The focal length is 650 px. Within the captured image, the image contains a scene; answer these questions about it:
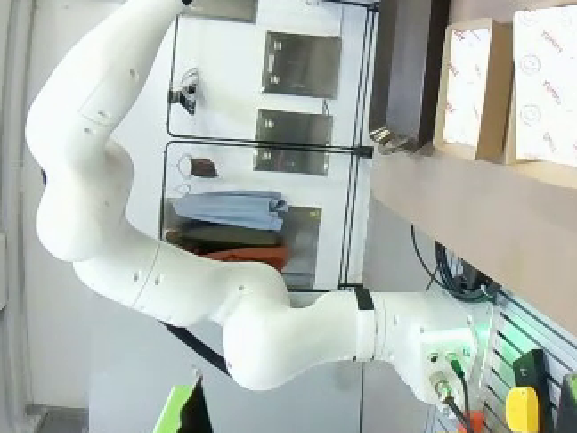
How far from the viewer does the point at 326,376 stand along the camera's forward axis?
434.7cm

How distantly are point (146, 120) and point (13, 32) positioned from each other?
1078mm

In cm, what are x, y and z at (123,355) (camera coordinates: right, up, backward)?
(-113.5, -93.5, -425.3)

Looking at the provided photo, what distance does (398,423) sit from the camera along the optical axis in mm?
3512

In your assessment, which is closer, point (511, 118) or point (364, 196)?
point (511, 118)

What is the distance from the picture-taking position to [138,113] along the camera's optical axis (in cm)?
419.5

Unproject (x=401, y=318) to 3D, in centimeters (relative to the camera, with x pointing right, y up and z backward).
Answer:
(17.0, -15.5, -96.2)

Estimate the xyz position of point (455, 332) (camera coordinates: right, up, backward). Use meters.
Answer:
(0.250, -0.177, -0.948)

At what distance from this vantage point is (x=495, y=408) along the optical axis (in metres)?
0.868

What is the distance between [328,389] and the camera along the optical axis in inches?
171.34

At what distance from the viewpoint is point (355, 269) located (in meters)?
4.409

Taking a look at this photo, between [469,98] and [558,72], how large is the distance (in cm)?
18.5

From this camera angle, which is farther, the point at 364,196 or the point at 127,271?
the point at 364,196

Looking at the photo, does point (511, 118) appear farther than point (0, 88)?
No

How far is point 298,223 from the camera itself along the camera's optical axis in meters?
4.350

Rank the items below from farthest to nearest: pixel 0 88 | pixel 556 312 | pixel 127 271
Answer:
pixel 0 88 > pixel 127 271 > pixel 556 312

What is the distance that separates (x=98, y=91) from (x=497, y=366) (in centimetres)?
65.6

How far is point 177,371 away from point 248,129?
169.4 cm

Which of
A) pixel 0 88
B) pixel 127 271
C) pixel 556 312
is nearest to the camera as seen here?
pixel 556 312

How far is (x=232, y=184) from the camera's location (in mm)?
4294

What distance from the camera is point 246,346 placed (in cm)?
90.9

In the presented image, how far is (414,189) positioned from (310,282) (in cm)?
354.1

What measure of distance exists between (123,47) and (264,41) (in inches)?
142.45
